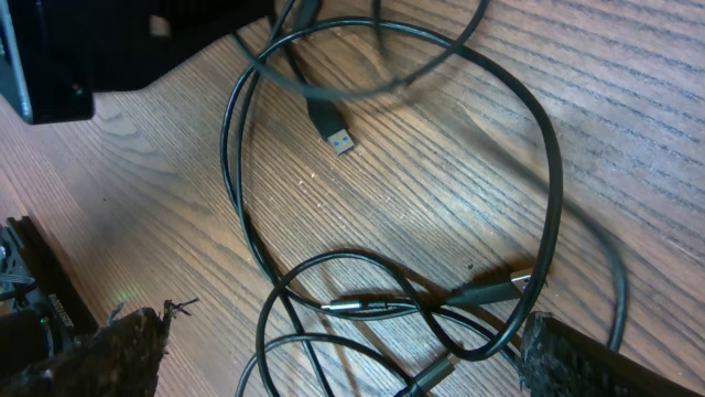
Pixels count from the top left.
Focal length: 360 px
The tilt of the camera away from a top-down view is 28 deg.
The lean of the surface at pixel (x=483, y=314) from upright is 86 deg.
